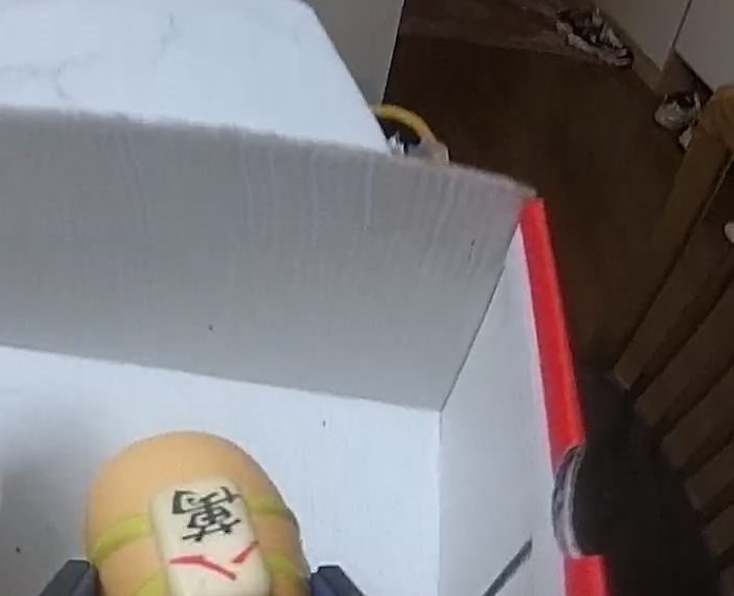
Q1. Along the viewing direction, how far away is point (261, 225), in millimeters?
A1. 249

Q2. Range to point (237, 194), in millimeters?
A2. 241

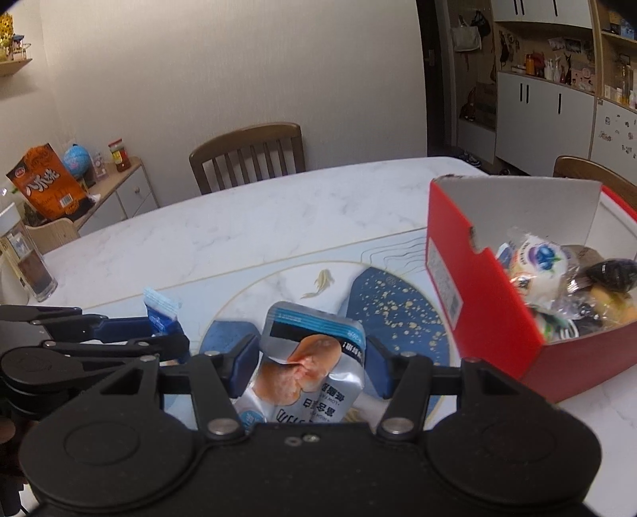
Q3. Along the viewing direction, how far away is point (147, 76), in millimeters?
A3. 853

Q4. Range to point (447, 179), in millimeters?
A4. 268

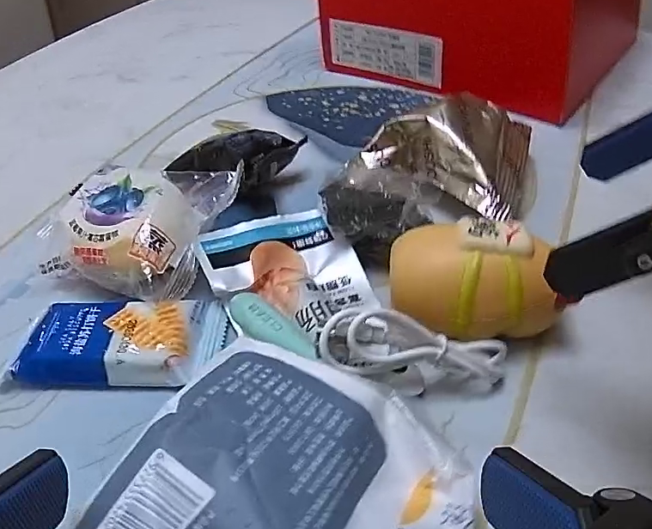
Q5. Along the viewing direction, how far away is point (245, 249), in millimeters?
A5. 286

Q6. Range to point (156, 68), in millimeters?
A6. 565

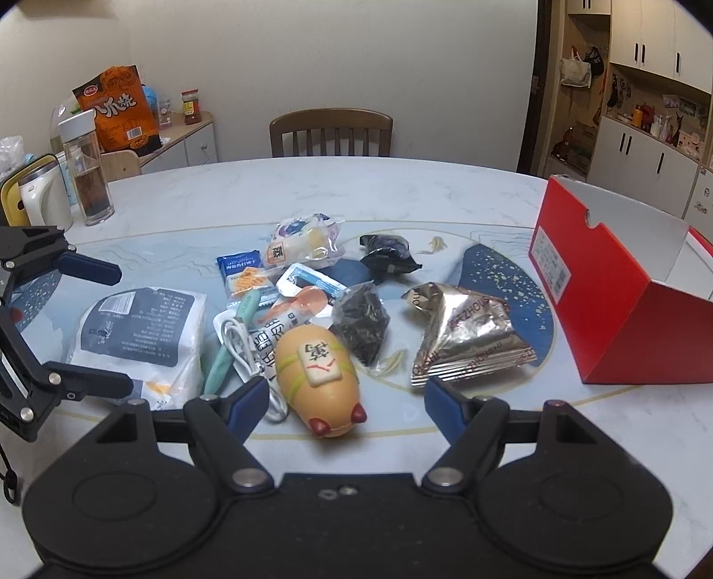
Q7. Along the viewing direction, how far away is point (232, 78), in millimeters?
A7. 979

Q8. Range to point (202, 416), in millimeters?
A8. 79

